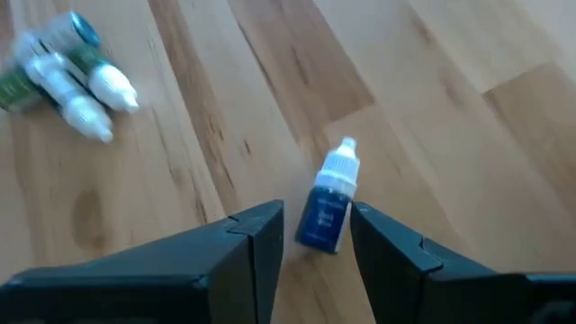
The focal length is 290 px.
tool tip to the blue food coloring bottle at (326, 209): 0.4 cm
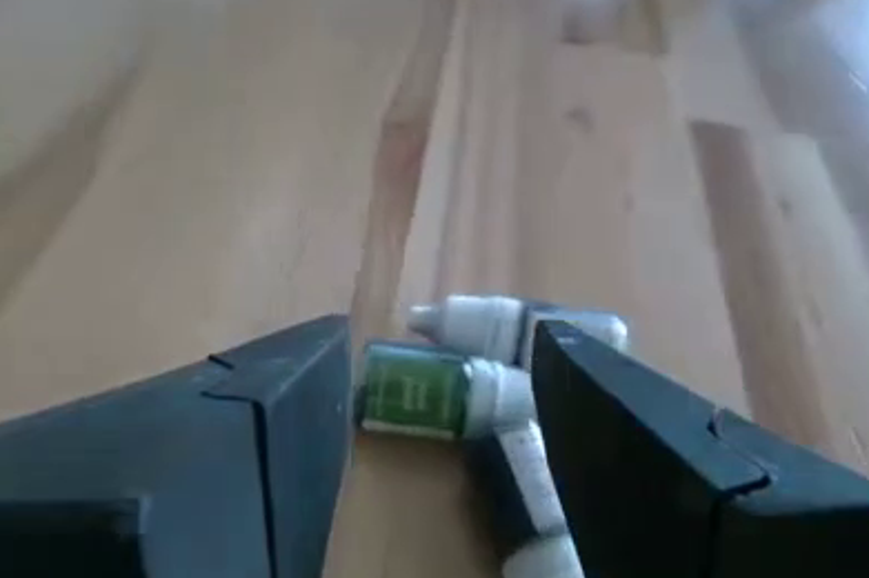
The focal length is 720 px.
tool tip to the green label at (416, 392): 4.7 cm
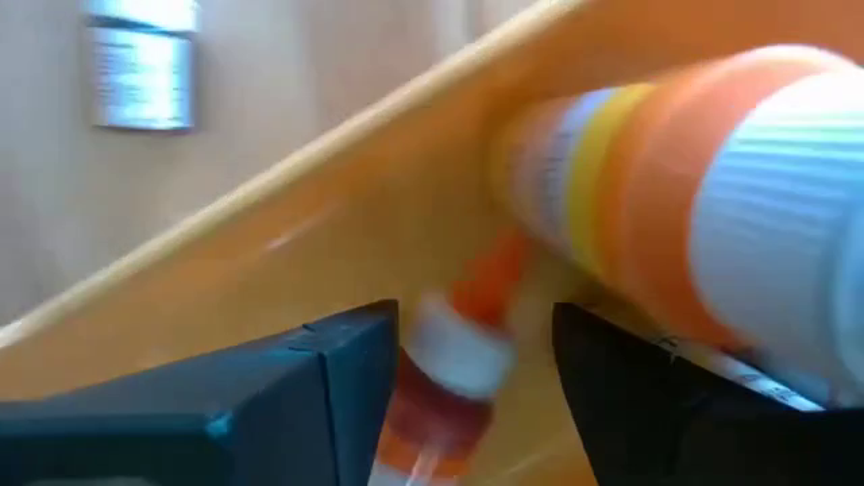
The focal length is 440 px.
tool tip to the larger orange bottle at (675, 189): 6.4 cm
